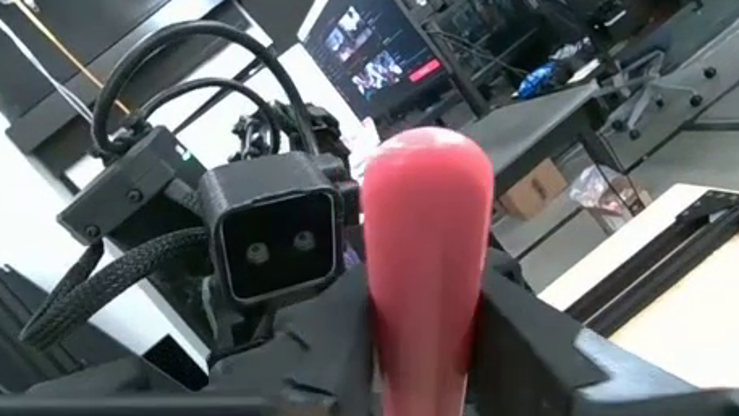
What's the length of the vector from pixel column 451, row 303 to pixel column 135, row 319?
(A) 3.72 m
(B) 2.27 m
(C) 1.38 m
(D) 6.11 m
A
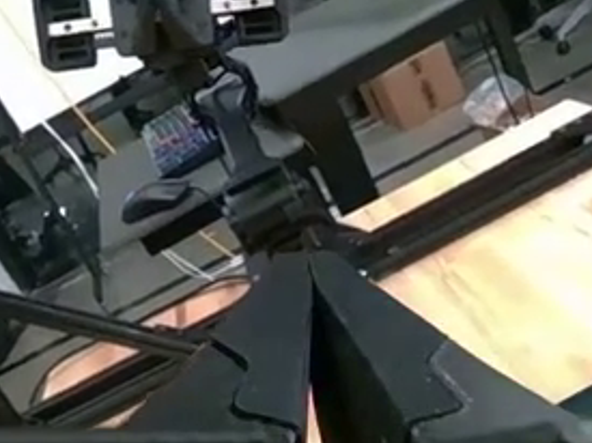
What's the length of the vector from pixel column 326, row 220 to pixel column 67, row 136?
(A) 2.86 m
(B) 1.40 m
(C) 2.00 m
A
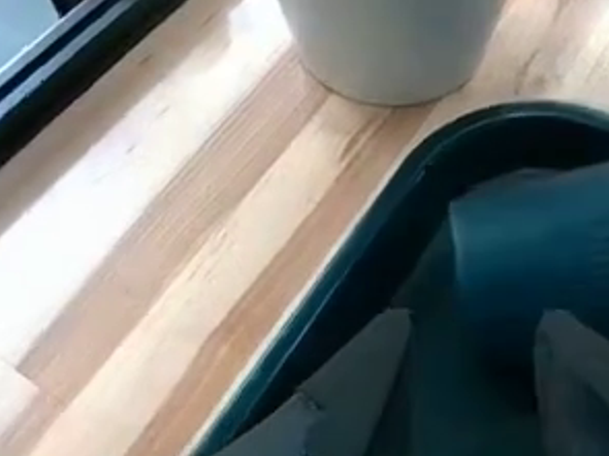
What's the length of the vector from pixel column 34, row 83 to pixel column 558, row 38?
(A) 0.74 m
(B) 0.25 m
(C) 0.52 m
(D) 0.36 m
B
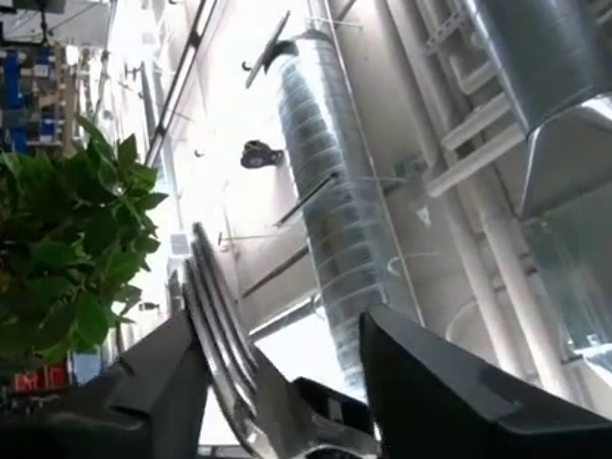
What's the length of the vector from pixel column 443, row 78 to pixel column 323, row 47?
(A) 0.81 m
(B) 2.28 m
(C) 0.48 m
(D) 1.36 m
A
